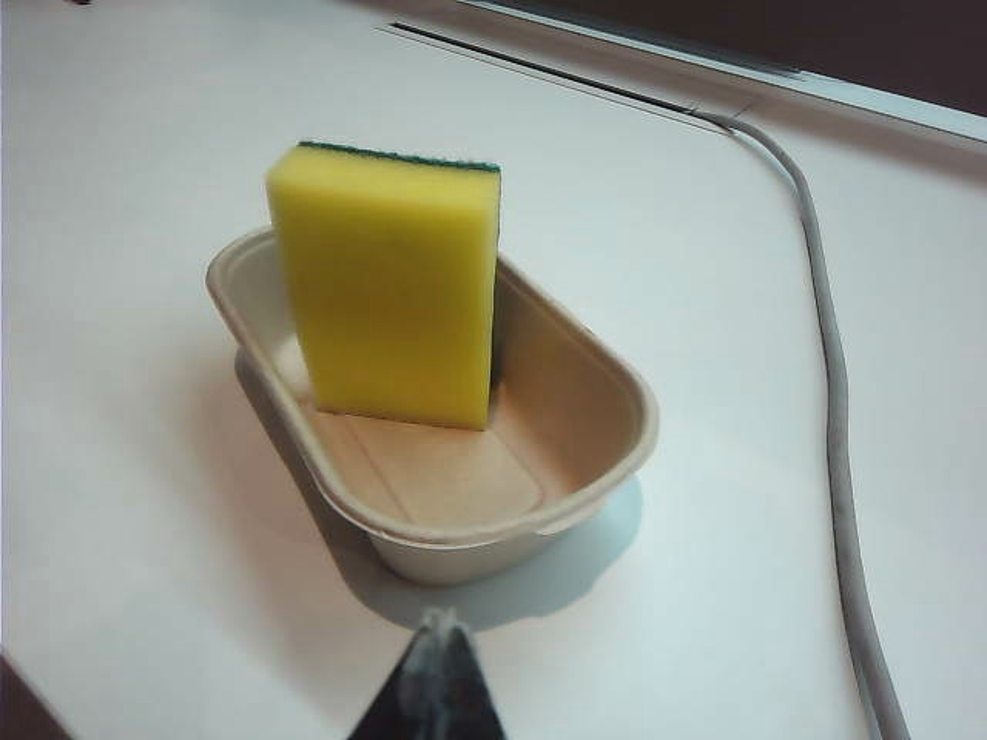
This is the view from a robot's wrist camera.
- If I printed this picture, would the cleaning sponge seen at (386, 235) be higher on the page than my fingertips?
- Yes.
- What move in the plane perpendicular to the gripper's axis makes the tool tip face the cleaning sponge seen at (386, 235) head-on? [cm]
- 3.0 cm to the left; 0.3 cm up.
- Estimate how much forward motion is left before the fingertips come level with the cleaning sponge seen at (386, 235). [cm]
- Approximately 14.3 cm.
